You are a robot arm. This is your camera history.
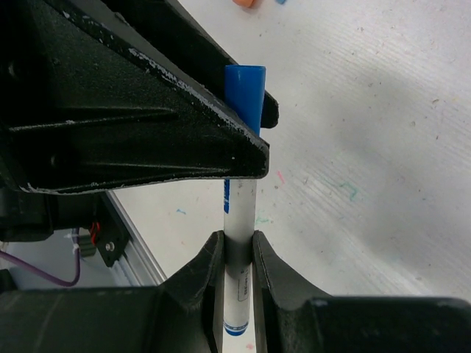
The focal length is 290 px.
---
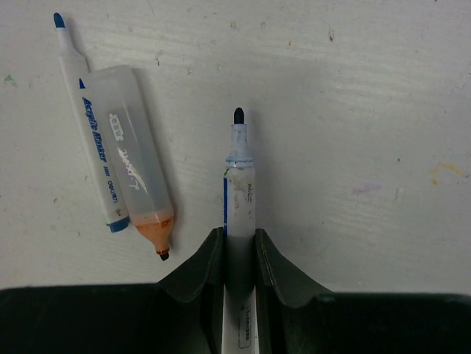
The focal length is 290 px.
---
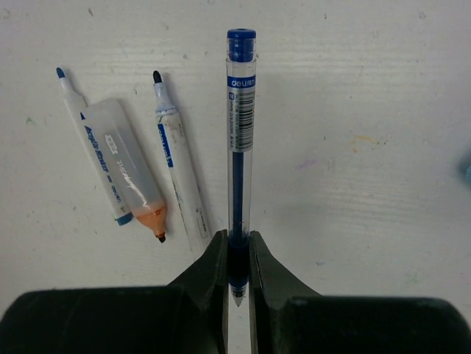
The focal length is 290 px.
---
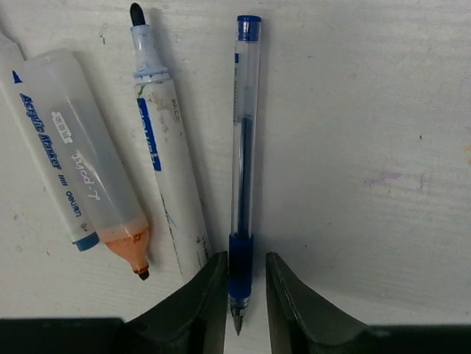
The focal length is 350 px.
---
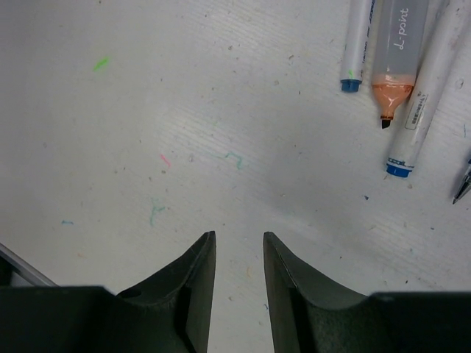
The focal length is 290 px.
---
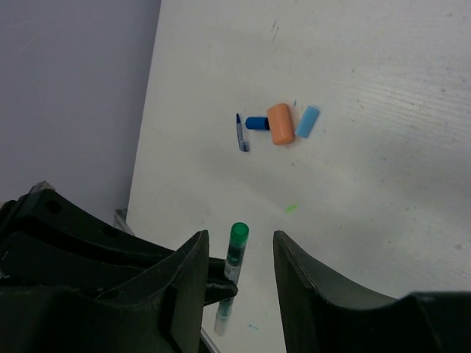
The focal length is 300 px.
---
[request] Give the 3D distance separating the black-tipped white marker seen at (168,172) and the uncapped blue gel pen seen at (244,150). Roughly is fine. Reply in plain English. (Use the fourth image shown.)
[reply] Straight-line distance, the black-tipped white marker seen at (168,172) to the uncapped blue gel pen seen at (244,150): 31 millimetres.
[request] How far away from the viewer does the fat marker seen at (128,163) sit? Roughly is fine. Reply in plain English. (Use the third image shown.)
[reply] The photo places the fat marker seen at (128,163) at a depth of 187 millimetres.
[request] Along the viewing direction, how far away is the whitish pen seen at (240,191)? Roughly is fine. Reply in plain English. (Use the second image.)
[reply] Judging by eye, the whitish pen seen at (240,191) is 123 millimetres from the camera.
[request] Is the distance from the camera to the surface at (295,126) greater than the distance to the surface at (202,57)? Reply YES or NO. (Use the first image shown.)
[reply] YES
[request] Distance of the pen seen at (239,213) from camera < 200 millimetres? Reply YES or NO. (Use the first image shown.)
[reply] YES
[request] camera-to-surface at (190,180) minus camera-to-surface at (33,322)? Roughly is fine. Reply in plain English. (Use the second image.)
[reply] The extra depth of the surface at (190,180) over the surface at (33,322) is 122 millimetres.
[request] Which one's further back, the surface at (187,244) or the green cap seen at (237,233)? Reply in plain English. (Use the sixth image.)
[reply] In terms of distance to the camera, between the surface at (187,244) and the green cap seen at (237,233) the larger belongs to the green cap seen at (237,233).
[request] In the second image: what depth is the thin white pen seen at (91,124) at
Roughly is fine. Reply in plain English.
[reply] The thin white pen seen at (91,124) appears at a camera distance of 148 millimetres.
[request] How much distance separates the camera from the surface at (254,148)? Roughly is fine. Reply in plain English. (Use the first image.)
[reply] The photo places the surface at (254,148) at a depth of 98 millimetres.
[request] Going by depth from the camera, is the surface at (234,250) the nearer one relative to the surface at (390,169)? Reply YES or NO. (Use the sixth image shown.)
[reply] YES
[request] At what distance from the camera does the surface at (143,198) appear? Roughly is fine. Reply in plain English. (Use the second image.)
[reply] From the lens, the surface at (143,198) is about 148 millimetres away.
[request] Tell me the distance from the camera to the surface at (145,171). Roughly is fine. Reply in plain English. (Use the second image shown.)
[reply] Along the camera's viewing axis, the surface at (145,171) is 145 millimetres out.
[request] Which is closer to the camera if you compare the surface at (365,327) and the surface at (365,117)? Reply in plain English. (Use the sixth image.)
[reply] Of the surface at (365,327) and the surface at (365,117), the shallower in depth is the surface at (365,327).
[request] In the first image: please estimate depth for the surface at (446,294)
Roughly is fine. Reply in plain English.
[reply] The distance from the camera to the surface at (446,294) is 184 millimetres.
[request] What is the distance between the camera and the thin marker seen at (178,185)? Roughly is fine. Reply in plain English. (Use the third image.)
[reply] The photo places the thin marker seen at (178,185) at a depth of 188 millimetres.
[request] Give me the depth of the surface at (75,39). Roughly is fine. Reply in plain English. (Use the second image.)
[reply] Looking through the camera, the surface at (75,39) is about 146 millimetres away.
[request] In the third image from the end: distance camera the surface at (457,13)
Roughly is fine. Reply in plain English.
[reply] Judging by eye, the surface at (457,13) is 108 millimetres from the camera.
